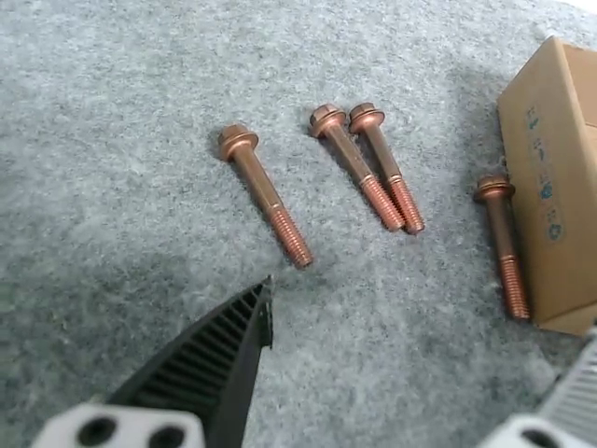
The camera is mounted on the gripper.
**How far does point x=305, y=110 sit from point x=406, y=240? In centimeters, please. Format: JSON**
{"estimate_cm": 9.5}

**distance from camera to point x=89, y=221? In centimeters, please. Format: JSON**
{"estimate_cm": 18.7}

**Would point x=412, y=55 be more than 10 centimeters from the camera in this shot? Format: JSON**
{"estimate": true}

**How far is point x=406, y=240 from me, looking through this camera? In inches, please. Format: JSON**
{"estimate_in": 8.4}

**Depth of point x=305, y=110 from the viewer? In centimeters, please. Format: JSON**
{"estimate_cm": 24.5}

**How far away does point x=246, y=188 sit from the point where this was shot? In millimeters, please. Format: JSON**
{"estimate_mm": 212}

